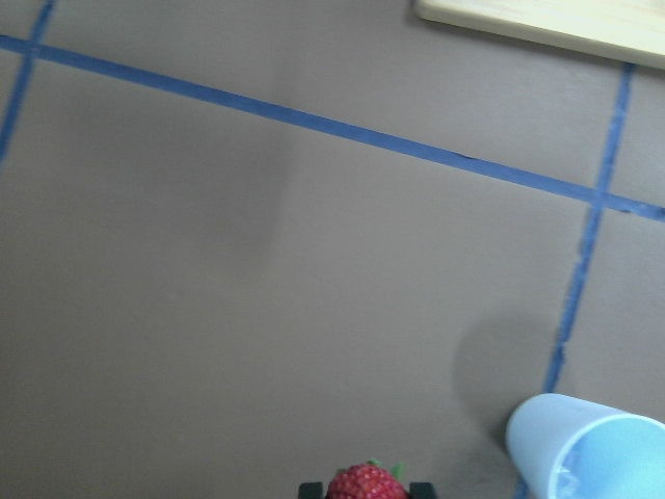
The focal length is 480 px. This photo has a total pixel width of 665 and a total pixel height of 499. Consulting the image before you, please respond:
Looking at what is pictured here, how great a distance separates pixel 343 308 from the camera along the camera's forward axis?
0.325 meters

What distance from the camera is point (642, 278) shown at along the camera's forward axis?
0.331m

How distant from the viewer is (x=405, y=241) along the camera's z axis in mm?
328

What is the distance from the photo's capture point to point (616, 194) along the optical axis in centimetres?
33.2

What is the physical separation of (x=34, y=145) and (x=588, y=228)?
1.244 feet

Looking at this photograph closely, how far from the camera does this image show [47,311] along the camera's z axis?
1.049ft

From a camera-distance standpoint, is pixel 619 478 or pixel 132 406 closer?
pixel 619 478

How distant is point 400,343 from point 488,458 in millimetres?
97

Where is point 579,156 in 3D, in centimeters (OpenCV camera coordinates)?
(16.9, -6.6, 33.3)

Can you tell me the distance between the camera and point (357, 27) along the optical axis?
33.1 centimetres

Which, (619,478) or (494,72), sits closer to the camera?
(619,478)

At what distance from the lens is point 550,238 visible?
13.01 inches

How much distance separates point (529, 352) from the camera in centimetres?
32.7

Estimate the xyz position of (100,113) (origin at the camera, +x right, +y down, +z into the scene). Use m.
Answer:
(-0.156, -0.093, 0.324)

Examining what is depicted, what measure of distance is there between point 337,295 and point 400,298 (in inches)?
1.69

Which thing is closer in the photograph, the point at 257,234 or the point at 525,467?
the point at 525,467

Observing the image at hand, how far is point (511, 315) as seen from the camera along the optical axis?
32.8 cm

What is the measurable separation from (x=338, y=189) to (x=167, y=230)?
0.117 metres

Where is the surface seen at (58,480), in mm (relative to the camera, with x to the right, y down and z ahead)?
(-181, 150, 317)

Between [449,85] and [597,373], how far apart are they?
221 millimetres
